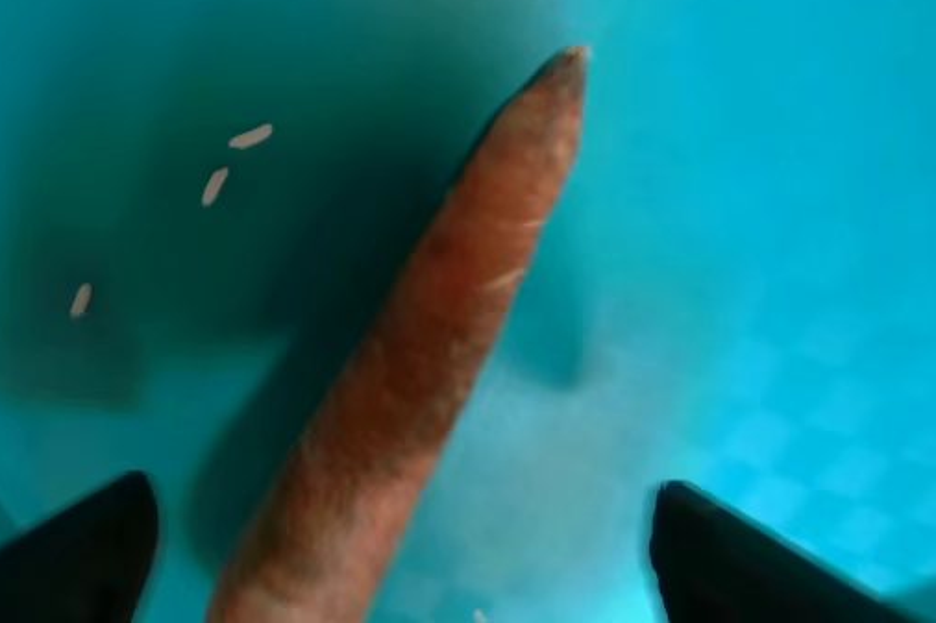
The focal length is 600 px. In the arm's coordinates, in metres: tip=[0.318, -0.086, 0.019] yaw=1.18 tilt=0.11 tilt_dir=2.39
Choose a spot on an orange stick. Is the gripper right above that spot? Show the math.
Orange stick: at (304, 574)
Where the gripper would land: (401, 502)
Error right in the image ≈ -0.015 m
Error up in the image ≈ -0.011 m
Image right, in the arm's axes = (cos(yaw), sin(yaw)) = (cos(1.18), sin(1.18)) = (0.381, 0.925)
Image up, in the arm's axes = (-sin(yaw), cos(yaw)) = (-0.925, 0.381)
Move = error right · image right + error up · image up = -0.015 · (0.381, 0.925) + (-0.011) · (-0.925, 0.381) = (0.004, -0.018) m
Goal = tip + move = (0.318, -0.086) + (0.004, -0.018) = (0.322, -0.104) m
Length of the move = √(0.004² + (-0.018)²) = 0.018 m
Lined up (within 0.02 m)? 0.018 < 0.02, so yes
